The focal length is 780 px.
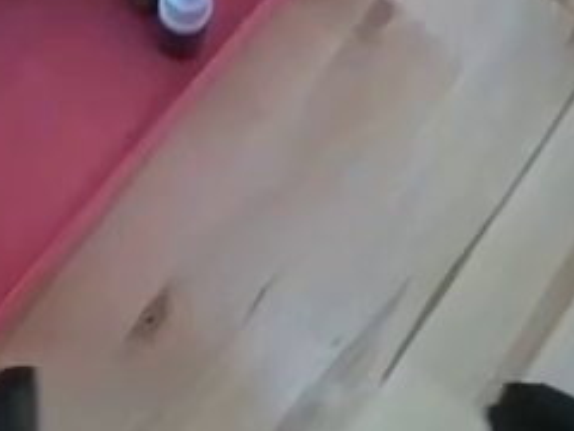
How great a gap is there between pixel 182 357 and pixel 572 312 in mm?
153

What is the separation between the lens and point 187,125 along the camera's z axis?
0.292 m

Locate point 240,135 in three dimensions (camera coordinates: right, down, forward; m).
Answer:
(-0.019, -0.030, 0.295)

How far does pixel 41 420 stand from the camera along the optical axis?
264 mm

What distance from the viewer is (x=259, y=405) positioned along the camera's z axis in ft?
0.921

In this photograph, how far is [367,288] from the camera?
0.972 feet

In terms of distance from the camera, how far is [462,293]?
0.304 m

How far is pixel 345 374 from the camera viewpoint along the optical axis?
28.9 centimetres

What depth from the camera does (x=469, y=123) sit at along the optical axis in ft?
1.034

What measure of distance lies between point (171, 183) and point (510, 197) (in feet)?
0.435

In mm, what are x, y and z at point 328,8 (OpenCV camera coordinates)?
(15, -80, 310)

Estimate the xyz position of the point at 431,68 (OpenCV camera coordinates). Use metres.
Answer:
(0.055, -0.057, 0.315)

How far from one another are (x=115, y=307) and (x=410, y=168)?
0.124 metres

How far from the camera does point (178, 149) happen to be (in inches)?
11.39

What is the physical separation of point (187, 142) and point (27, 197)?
6.2 centimetres

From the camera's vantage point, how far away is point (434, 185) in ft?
1.011
